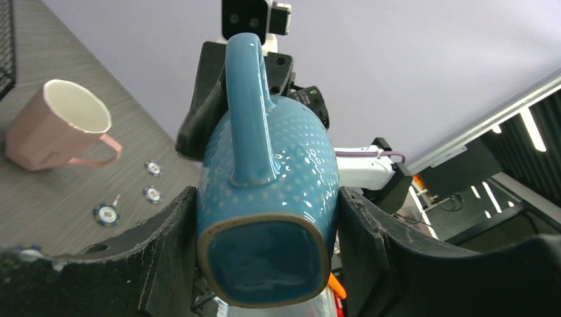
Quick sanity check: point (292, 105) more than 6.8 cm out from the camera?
yep
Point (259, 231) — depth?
~10.5 cm
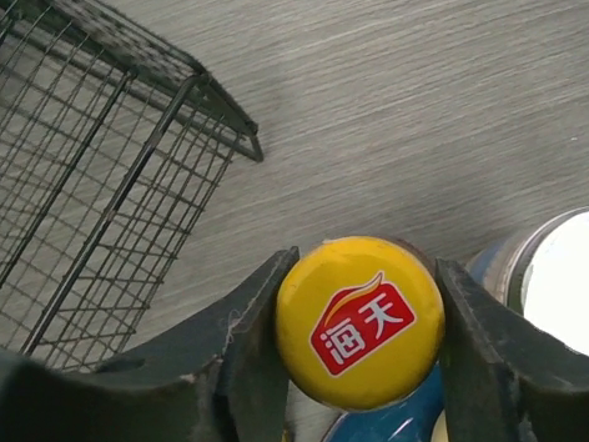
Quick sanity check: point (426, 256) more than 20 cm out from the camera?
yep
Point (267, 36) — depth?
~31.7 cm
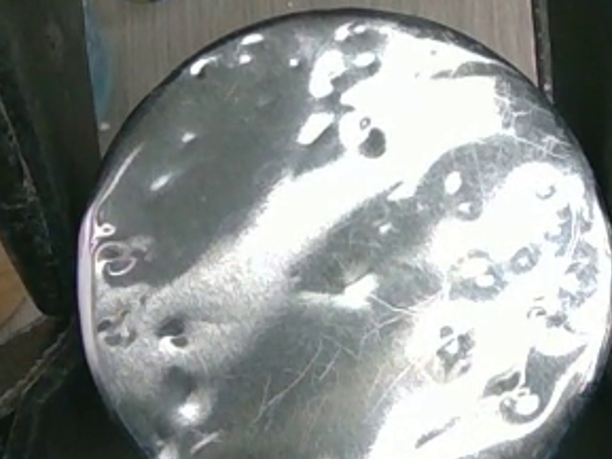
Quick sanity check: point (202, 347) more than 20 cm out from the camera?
nope
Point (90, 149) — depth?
~11.2 cm
